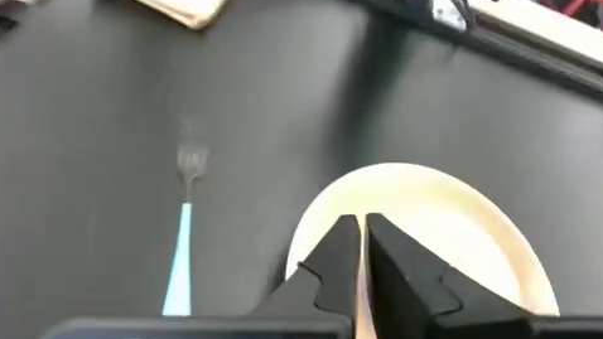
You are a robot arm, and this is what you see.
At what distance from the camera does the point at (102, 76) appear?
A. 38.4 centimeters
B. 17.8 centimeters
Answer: A
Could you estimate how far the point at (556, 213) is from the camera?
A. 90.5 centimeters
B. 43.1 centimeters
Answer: B
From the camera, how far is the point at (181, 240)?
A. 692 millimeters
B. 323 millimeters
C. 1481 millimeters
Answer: B
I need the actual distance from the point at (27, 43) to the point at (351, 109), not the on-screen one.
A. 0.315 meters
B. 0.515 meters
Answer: A
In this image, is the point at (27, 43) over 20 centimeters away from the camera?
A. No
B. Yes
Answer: B
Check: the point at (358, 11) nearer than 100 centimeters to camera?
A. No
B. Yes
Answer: B
